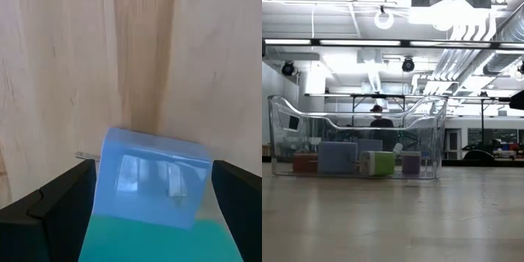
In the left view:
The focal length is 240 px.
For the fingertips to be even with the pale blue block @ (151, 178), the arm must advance 2.1 cm.
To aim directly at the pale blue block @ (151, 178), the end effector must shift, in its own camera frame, down.
